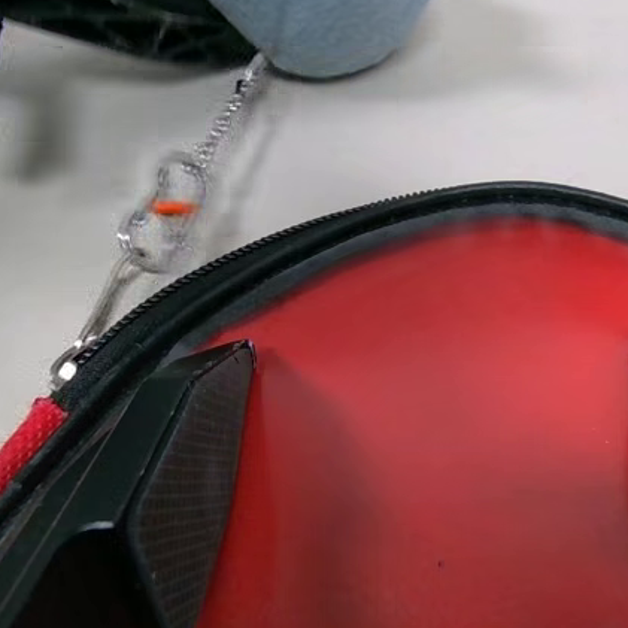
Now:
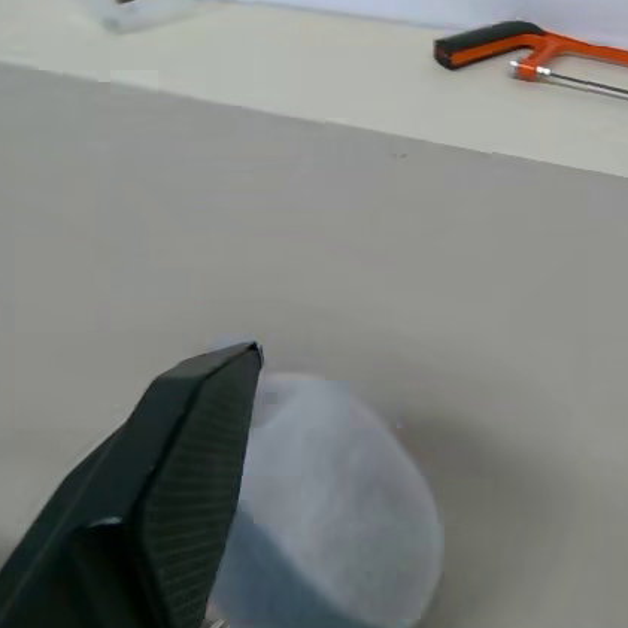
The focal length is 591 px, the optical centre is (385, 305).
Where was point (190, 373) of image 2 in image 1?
on the gripper
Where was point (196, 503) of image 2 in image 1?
on the gripper
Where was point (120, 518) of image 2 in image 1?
on the gripper
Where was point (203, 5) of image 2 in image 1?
out of view
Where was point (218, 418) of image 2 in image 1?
on the gripper
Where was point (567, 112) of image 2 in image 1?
out of view
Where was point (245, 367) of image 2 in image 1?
on the gripper
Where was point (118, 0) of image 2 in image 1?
out of view
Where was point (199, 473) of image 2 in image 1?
on the gripper
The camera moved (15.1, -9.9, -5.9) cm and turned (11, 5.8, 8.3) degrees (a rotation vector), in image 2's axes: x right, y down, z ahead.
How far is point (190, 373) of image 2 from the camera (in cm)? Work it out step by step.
Same point in image 1: it moves with the camera, so can't triangulate
Estimated depth ≈ 8.0 cm
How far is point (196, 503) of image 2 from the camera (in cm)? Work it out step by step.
Same point in image 1: it moves with the camera, so can't triangulate
Estimated depth ≈ 7.3 cm
